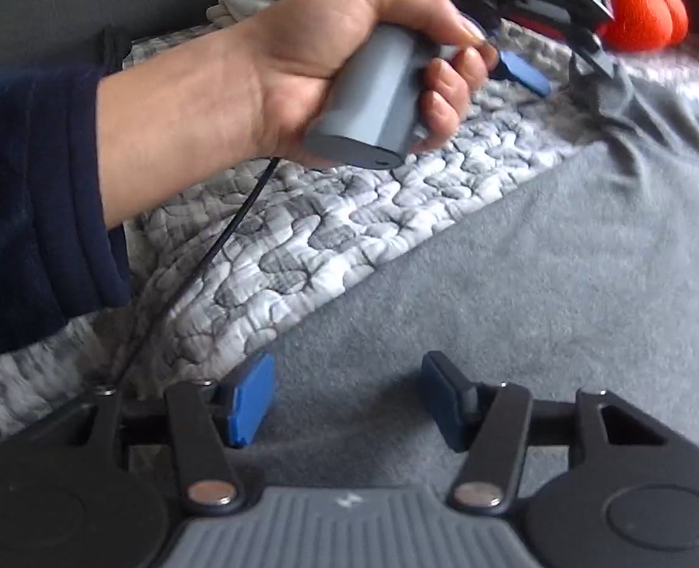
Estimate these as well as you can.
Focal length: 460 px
Prompt: the camera and pixel column 475, row 209 less than 15 cm apart? Return JSON.
Response: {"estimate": false}

Prompt: How far away does pixel column 634, row 84 sit from the point where this was shot (centimetres)? Return JSON.
Response: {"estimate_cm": 30.5}

Prompt: Verify: pixel column 426, row 163 has smaller depth from the camera than pixel column 636, row 313. Return JSON.
Response: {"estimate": false}

Prompt: Between pixel column 272, row 435 and pixel column 605, row 288, which is at greater depth? Return JSON.
Response: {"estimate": "pixel column 605, row 288"}

